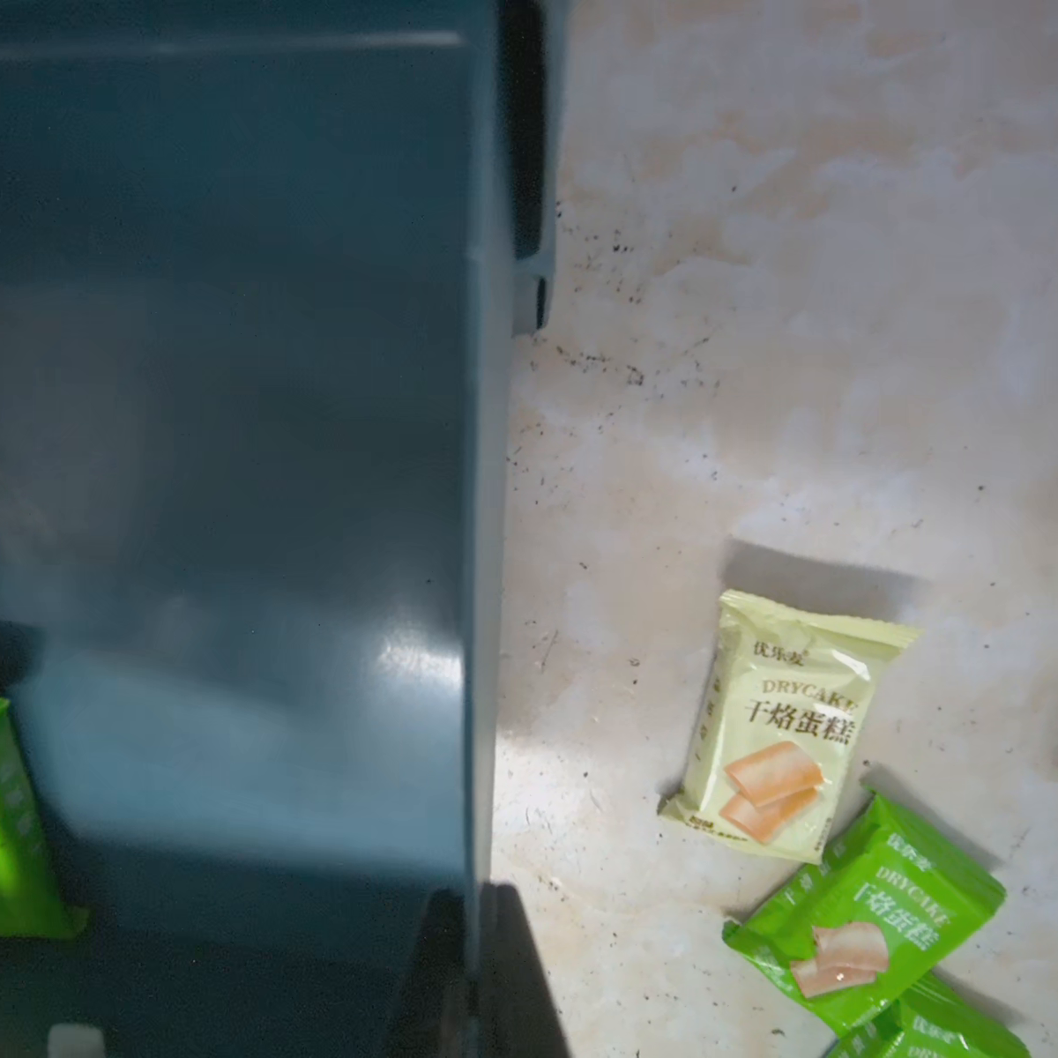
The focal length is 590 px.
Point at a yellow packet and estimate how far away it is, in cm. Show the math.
Position in the image: (798, 666)
Endpoints: (751, 852), (819, 616)
Size in pixels = √((819 - 751)² + (852 - 616)²) = 246 px
Actual size ≈ 7.7 cm
Depth = focal length · actual size / size in pixels = 590 · 7.7 / 246 = 18.5 cm
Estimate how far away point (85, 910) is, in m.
0.191
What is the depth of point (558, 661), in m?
0.204
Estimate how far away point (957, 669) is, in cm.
18.7
